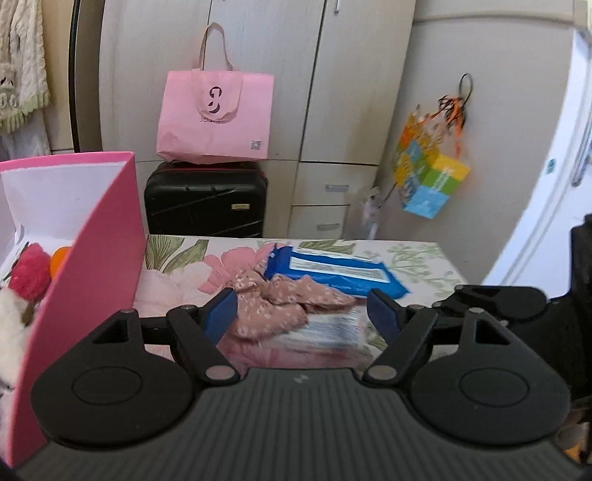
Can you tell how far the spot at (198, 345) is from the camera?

It's about 2.7 in away.

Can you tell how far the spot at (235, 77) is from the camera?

It's about 26.5 in away.

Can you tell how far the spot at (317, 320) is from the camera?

It's about 8.3 in away.

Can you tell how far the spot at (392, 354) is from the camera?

It's about 2.6 in away.

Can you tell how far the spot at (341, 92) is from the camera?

It's about 33.6 in away.

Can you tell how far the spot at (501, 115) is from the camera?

It's about 19.5 in away.

